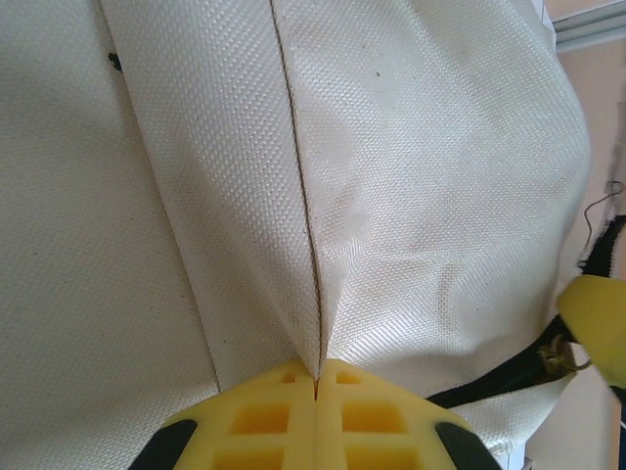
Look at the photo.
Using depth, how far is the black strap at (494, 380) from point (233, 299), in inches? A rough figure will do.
4 in
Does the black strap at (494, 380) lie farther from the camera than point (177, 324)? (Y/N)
Y
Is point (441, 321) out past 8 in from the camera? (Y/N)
N
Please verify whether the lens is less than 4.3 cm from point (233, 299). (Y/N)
N
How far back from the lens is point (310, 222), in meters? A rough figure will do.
0.08 m
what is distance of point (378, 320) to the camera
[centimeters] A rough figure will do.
11 cm
